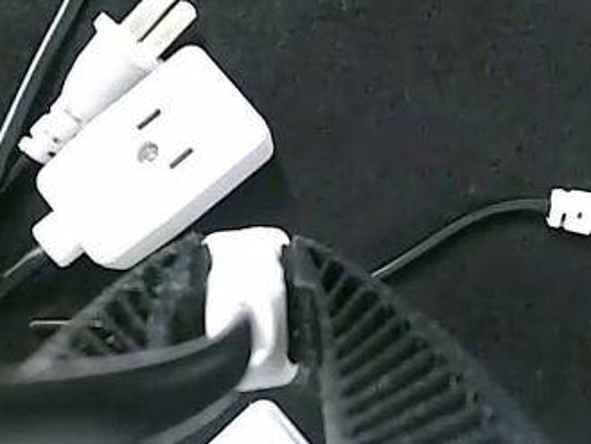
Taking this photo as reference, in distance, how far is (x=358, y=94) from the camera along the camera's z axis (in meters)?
0.201

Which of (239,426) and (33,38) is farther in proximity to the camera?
(33,38)

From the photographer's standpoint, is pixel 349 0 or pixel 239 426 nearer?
pixel 239 426

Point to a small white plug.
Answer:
(248, 310)

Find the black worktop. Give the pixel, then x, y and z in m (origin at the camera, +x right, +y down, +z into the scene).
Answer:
(460, 44), at (0.042, -0.045, 0.202)

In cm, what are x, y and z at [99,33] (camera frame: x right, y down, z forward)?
(-4.5, -4.4, 18.6)

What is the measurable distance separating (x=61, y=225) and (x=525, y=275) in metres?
0.107

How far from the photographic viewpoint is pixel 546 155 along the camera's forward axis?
0.197 metres

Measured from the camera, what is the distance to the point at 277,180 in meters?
0.198

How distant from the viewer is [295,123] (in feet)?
0.658

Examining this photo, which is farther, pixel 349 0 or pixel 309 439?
pixel 349 0

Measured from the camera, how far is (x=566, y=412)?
186 mm

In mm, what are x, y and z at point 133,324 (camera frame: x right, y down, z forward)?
(-21, 14, 110)

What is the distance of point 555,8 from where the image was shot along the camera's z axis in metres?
0.203

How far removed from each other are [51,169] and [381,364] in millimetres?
107

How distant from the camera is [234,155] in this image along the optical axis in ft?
0.585

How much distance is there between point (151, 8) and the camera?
0.186 meters

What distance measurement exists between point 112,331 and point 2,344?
96mm

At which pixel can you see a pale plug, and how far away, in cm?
(108,60), 18.6 cm
